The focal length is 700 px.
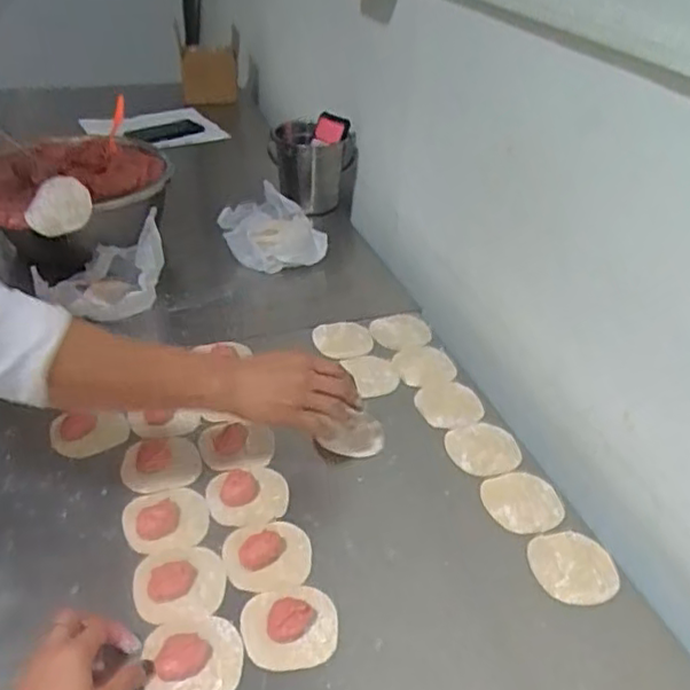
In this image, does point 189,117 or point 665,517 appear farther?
point 189,117

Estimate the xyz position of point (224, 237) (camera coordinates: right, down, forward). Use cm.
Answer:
(-18.3, -16.2, 105.8)

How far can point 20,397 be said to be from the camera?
0.561 m

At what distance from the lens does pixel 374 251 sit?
123.0cm

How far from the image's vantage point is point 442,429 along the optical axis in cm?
79.2

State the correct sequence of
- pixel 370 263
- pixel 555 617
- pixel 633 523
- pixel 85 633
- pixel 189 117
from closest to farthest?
1. pixel 85 633
2. pixel 555 617
3. pixel 633 523
4. pixel 370 263
5. pixel 189 117

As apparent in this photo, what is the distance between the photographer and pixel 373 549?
64.8 centimetres

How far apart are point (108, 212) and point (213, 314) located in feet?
0.721

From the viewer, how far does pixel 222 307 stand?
0.966 m

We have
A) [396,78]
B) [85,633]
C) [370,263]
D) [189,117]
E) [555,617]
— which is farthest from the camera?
[189,117]

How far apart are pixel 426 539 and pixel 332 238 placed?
65.7 cm

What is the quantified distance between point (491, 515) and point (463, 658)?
162 millimetres

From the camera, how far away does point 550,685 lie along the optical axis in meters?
0.556

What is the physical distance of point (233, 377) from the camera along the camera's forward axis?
2.076 feet

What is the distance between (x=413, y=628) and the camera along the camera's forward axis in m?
0.589

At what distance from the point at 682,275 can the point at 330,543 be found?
0.400 meters

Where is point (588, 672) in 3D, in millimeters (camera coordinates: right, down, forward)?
(196, 264, 564)

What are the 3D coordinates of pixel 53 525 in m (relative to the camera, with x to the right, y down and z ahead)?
(-0.280, 0.173, 0.672)

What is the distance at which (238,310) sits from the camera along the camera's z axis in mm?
980

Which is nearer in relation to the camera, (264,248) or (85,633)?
(85,633)

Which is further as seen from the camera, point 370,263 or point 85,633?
point 370,263

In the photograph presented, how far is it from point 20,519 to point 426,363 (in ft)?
1.606

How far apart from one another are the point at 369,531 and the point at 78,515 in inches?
11.24
